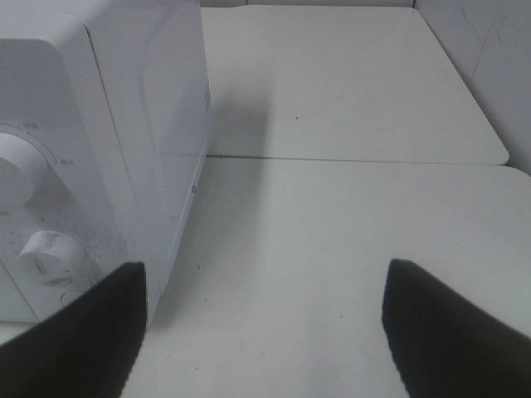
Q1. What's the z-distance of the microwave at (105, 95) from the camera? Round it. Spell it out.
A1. twenty-four centimetres

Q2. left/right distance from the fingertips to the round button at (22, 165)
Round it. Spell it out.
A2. twelve centimetres to the left

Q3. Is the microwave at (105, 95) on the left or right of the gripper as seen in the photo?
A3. left

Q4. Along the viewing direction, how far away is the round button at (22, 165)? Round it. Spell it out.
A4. twenty-two centimetres

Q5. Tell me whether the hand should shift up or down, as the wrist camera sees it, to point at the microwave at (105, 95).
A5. up

